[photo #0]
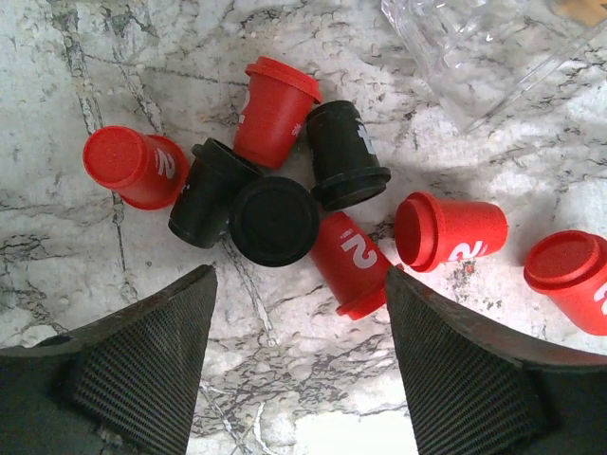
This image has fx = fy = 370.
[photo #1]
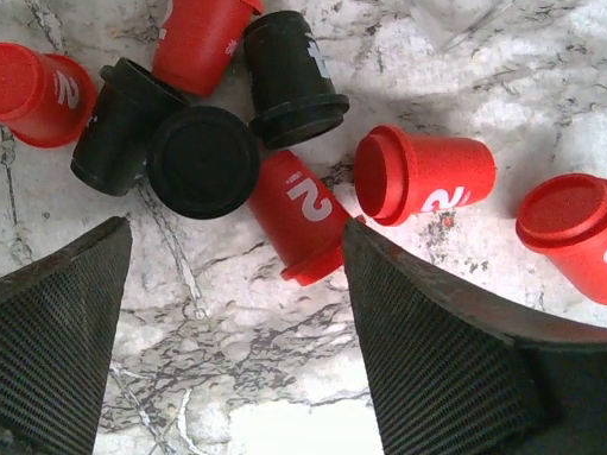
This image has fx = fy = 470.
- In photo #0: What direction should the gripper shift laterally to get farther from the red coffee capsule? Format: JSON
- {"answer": "right"}
